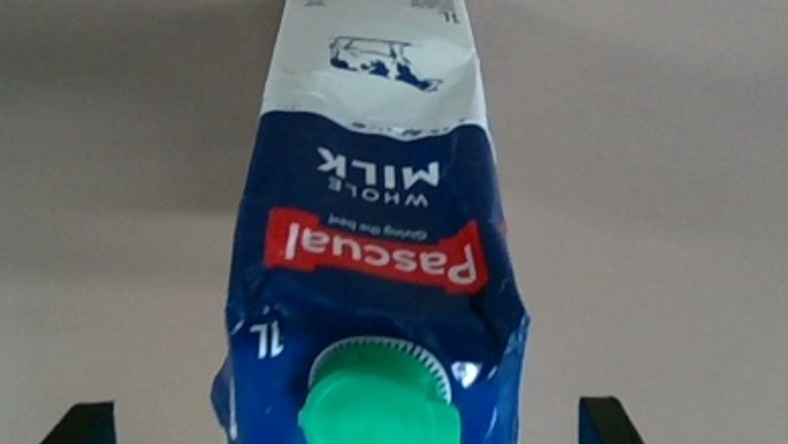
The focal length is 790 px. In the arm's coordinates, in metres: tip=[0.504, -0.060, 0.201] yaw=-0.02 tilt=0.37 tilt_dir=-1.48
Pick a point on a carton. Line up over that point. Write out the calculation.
Carton: at (369, 286)
Spot straight below the gripper: (348, 412)
Gap right in the picture ≈ 0.006 m
Gap up in the picture ≈ 0.014 m
Picture right, in the arm's axes = (cos(yaw), sin(yaw)) = (cos(-0.02), sin(-0.02)) = (1.000, -0.020)
Picture up, in the arm's axes = (-sin(yaw), cos(yaw)) = (0.020, 1.000)
Move = gap right * picture right + gap up * picture up = 0.006 * (1.000, -0.020) + 0.014 * (0.020, 1.000) = (0.006, 0.014) m
New position = tip + move = (0.504, -0.060) + (0.006, 0.014) = (0.510, -0.046) m
Distance to move = sqrt(0.006^2 + 0.014^2) = 0.015 m
Already lined up (within 0.02 m)? 0.015 < 0.02, so yes
